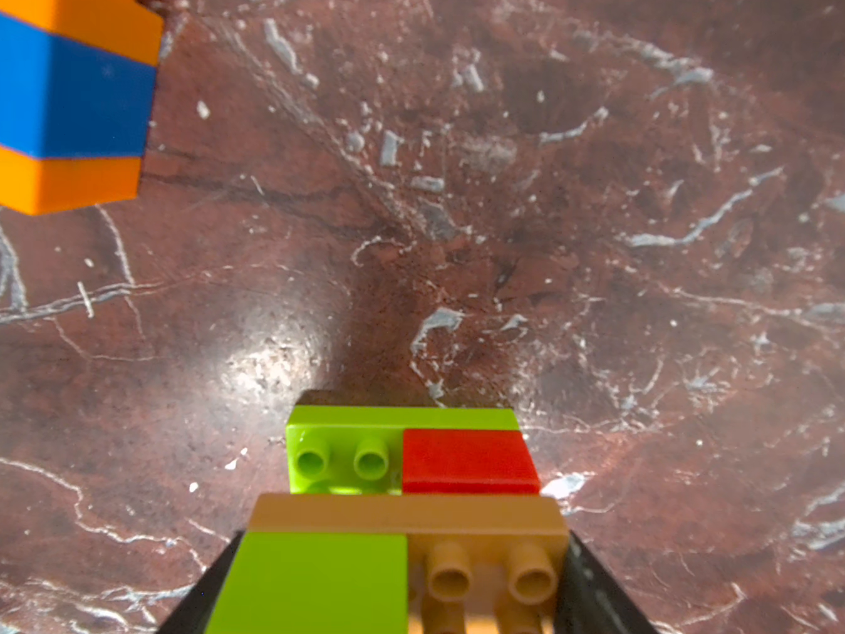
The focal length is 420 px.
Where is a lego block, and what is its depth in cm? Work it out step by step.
Location: (309, 586)
Opposite edges: (223, 586), (407, 590)
Apparent size = sqrt((407 - 223)^2 + (590 - 586)^2) = 184 px
Real size: about 3.2 cm
Depth = focal length * real size / apparent size = 420 * 3.2 / 184 = 7.3 cm
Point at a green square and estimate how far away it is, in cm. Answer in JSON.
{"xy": [342, 443], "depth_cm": 11.3}
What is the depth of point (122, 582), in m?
0.146
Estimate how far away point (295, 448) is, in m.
0.114
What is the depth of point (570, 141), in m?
0.100
